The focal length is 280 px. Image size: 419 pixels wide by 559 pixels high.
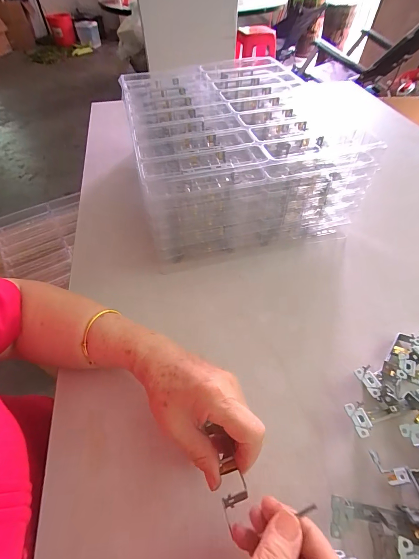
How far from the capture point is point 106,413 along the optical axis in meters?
0.32

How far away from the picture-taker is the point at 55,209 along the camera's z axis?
0.96 metres

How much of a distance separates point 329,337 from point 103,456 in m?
0.32

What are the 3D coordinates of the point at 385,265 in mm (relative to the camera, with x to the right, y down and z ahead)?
(298, -23, 466)

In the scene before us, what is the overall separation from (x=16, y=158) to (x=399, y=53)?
2.98m

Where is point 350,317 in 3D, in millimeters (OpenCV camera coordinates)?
(208, 56, 408)

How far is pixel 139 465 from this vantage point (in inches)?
11.37

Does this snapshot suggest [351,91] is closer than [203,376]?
No

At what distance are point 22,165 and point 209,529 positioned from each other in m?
2.61

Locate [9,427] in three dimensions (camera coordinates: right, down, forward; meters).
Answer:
(-0.166, 0.123, 0.229)

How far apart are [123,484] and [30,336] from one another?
7.56 inches

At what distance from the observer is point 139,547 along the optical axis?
247 mm

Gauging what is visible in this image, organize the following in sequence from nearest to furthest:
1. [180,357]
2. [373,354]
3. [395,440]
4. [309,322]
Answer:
[180,357] < [395,440] < [373,354] < [309,322]

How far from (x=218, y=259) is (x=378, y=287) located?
25.7cm

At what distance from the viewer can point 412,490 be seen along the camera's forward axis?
0.883 ft

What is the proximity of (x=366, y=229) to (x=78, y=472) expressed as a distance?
57.2cm

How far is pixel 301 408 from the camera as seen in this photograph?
1.054 ft

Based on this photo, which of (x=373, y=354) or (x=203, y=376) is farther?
(x=373, y=354)

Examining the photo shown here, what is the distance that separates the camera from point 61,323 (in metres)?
0.32

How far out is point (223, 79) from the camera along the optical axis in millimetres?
579

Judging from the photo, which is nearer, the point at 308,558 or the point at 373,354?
the point at 308,558

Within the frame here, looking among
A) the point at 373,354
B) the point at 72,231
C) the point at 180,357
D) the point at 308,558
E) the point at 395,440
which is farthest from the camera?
the point at 72,231

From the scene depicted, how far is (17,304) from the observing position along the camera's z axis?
12.74 inches
